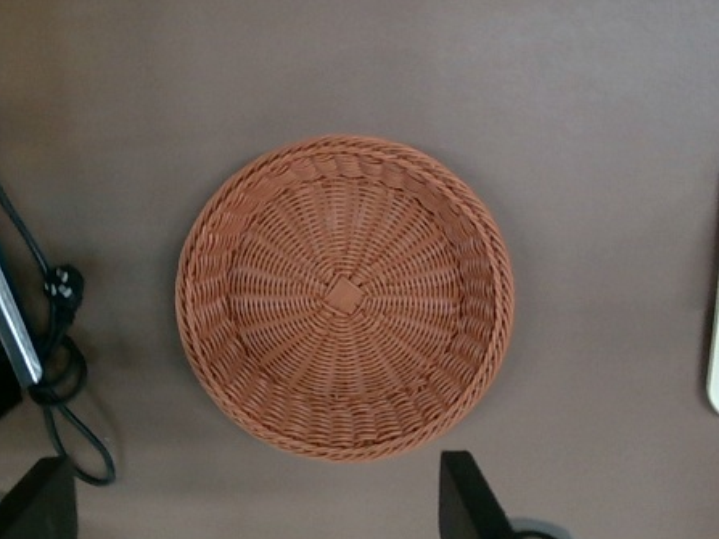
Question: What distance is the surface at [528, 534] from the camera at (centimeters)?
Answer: Around 11.0 cm.

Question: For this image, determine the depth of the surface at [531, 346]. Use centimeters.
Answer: Around 60.9 cm.

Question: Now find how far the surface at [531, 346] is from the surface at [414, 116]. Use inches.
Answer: Around 9.7 in.

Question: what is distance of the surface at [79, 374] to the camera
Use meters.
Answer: Around 0.608 m.

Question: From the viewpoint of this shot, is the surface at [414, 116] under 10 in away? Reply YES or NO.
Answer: NO.

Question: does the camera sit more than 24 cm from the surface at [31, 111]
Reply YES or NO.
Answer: YES.

